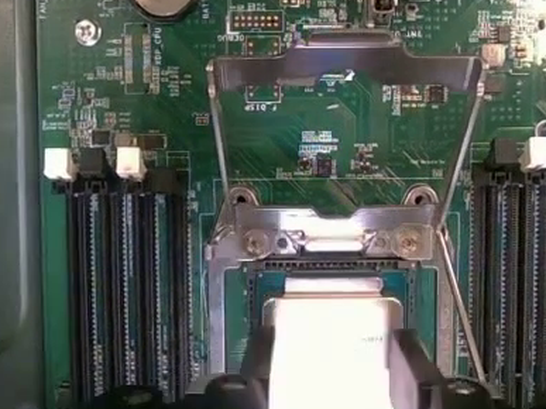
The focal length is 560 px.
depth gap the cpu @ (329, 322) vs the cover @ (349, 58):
2.0 inches
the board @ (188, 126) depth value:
6.7 inches
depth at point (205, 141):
6.7 inches
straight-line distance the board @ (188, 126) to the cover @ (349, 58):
2.7 inches
